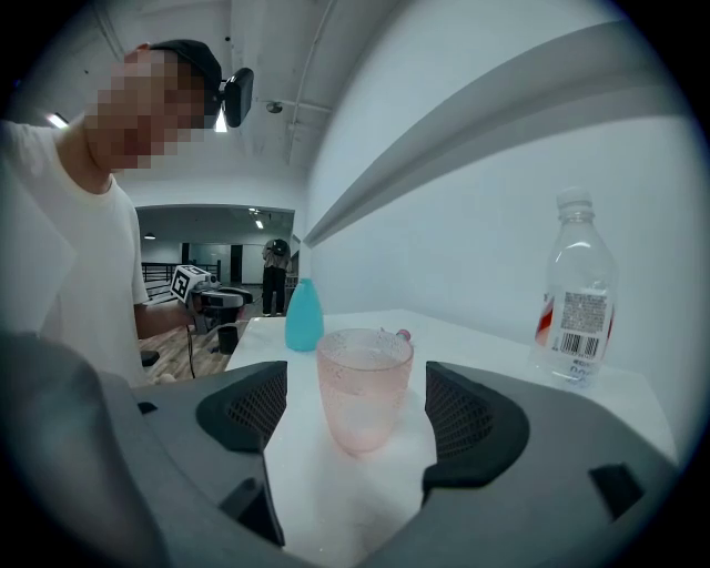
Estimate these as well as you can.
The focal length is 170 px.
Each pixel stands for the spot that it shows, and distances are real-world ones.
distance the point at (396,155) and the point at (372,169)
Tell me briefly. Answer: Best guess: 0.180 meters.
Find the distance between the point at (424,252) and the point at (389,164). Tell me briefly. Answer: Somewhere around 0.519 meters.
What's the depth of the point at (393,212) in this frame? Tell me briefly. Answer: Roughly 0.915 meters.
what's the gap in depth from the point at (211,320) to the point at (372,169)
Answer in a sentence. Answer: It's 0.534 meters deeper.
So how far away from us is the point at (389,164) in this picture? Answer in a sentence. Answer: The point at (389,164) sits about 0.792 meters away.
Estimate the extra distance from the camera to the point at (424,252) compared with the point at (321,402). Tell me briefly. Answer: Around 0.523 meters deeper.
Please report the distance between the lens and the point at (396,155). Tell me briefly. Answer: Looks like 0.710 meters.
